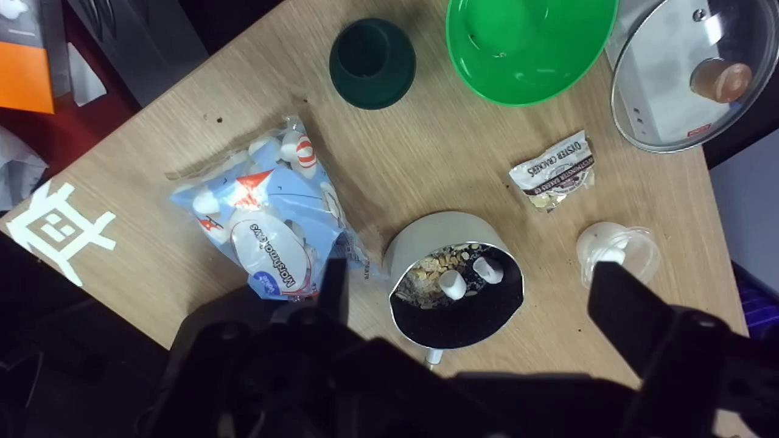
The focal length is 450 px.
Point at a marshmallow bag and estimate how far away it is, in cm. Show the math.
Pixel: (260, 201)
Opposite edges: (230, 258), (334, 192)
Apparent size = sqrt((334 - 230)^2 + (258 - 192)^2) = 123 px
Physical size: about 13.1 cm
Distance = focal length * physical size / apparent size = 450 * 13.1 / 123 = 47.9 cm
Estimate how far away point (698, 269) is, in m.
0.678
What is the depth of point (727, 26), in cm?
42.7
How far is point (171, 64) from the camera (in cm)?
101.4
